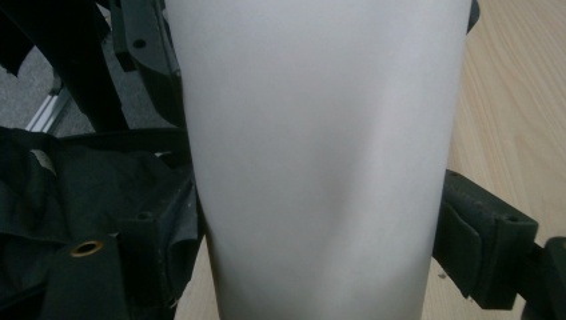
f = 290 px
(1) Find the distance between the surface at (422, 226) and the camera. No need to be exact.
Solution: Roughly 68 mm from the viewpoint.
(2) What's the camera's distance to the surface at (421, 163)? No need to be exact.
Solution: Maybe 62 mm.
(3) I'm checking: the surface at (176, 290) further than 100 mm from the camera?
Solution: Nope
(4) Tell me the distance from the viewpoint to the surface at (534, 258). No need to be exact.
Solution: The depth is 65 mm.
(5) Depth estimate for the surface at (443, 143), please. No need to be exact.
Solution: Approximately 66 mm.
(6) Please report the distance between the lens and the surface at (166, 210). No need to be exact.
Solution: That's 68 mm.
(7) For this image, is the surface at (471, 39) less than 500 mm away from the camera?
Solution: Yep
